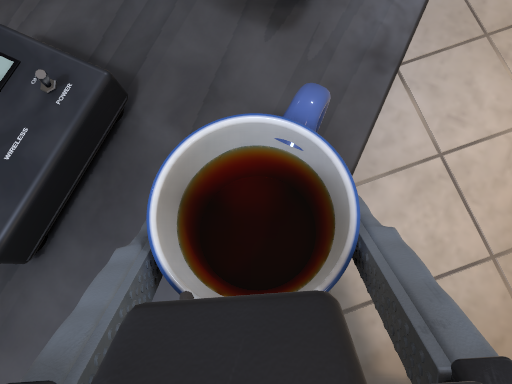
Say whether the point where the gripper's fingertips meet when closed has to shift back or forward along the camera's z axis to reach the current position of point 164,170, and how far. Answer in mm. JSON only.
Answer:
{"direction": "back", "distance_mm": 38}

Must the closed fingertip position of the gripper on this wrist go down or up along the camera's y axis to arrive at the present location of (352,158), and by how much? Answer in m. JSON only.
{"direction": "up", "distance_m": 0.037}

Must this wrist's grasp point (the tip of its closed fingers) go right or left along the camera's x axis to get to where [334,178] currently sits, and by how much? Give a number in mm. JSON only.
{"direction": "right", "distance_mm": 32}

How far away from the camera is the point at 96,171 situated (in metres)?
0.267

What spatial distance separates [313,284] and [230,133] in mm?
70

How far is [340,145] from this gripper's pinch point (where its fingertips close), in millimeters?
126

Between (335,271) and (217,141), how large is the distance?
72 mm

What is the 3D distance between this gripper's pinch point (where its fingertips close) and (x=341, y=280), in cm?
81.2

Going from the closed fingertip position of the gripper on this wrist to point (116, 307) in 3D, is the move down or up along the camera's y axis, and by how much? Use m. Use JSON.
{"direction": "down", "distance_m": 0.022}

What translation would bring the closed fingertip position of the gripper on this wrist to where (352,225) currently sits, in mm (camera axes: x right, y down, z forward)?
(35, 1, -45)

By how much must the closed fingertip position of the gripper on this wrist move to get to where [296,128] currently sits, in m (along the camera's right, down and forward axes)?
(0.016, -0.036, -0.036)

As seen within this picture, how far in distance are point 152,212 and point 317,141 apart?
0.225ft

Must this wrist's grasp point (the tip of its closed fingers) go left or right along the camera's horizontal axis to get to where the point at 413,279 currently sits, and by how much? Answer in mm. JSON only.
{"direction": "right", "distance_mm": 46}

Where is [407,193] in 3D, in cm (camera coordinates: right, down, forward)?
(43.0, 0.4, 95.9)

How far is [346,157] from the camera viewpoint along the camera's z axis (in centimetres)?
26.2

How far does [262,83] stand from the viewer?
27.9 centimetres

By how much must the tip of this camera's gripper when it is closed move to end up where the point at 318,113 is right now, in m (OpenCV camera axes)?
(0.027, -0.045, -0.023)

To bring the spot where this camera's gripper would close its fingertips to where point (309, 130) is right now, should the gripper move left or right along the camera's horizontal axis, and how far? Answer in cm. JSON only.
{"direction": "right", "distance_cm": 2.1}

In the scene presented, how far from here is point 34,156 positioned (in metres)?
0.224

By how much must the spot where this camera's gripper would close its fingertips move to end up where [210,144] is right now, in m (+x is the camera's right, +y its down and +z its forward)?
(-0.019, -0.032, -0.024)
